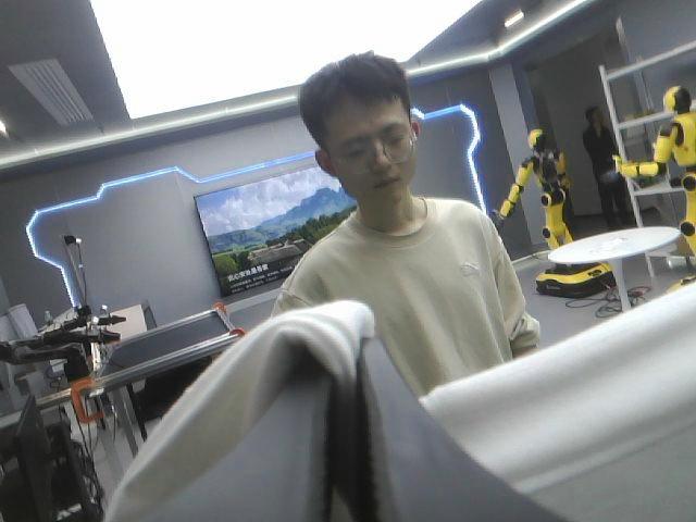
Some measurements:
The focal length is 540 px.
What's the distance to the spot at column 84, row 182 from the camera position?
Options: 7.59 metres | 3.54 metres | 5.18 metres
5.18 metres
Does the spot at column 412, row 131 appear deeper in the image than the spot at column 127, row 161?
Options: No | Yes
No
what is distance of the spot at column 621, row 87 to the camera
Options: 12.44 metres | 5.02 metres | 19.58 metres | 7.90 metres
5.02 metres
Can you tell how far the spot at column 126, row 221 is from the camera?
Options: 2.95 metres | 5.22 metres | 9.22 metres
5.22 metres
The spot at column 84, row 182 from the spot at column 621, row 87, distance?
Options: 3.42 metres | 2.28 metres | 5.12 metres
5.12 metres
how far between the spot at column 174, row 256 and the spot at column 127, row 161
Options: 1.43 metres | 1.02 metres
1.02 metres
